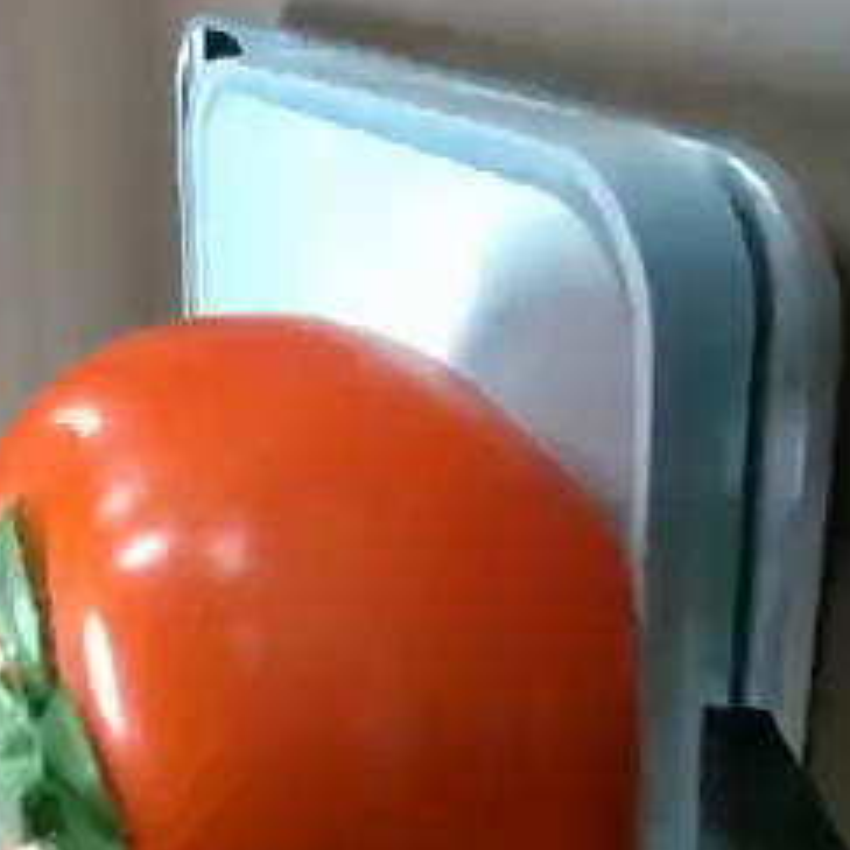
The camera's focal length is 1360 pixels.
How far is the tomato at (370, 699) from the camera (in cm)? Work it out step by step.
Physical size ≈ 5.7 cm
Opposite edges: (75, 699), (638, 699)
Size in pixels = 638 - 75 = 563 px
Distance = focal length × physical size / size in pixels = 1360 × 5.7 / 563 = 13.8 cm
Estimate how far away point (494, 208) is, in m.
0.168
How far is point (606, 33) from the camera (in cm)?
20.2
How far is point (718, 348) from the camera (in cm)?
14.7
